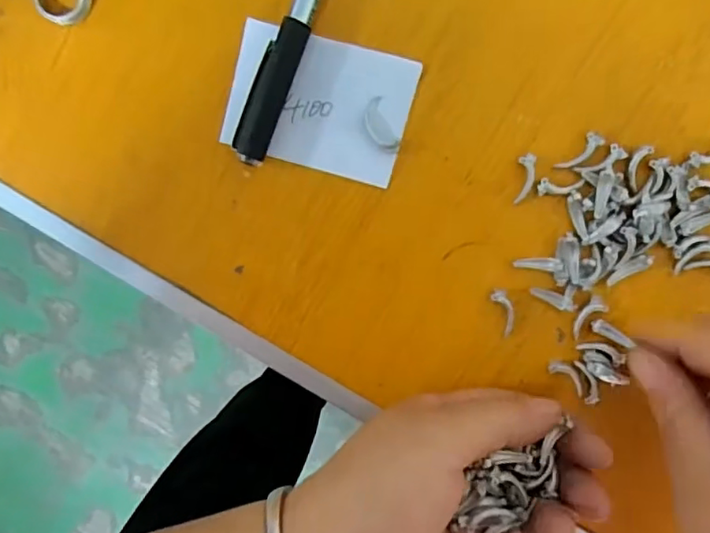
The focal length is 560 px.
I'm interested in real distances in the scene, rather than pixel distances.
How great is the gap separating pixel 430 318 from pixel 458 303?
0.014m

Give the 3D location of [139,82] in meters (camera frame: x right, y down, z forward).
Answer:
(-0.088, -0.076, 0.238)

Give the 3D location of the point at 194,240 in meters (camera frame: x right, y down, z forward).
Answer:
(-0.069, -0.011, 0.247)

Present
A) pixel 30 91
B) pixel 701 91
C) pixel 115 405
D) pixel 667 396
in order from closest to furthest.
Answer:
pixel 667 396
pixel 701 91
pixel 30 91
pixel 115 405

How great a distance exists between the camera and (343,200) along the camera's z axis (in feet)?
0.788

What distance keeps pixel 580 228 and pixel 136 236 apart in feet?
0.617

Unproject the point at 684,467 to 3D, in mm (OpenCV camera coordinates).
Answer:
(111, 67, 184)

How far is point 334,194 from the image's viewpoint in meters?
0.240

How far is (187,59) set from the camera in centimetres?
23.6

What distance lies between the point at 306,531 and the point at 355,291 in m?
0.098

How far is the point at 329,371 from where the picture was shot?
0.824ft

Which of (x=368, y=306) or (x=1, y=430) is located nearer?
(x=368, y=306)

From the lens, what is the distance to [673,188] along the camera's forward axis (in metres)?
0.223

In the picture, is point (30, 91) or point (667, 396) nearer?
point (667, 396)

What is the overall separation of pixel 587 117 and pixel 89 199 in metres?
0.211

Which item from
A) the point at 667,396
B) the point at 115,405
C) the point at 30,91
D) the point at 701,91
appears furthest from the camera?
the point at 115,405

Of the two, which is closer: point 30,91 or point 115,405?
point 30,91

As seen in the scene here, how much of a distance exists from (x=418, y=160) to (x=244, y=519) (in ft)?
0.493

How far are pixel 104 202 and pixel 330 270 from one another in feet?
0.330

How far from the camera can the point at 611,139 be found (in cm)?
22.6

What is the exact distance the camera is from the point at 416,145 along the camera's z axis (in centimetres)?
23.3

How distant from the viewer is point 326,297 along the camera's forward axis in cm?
24.6

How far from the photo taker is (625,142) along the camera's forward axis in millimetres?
225
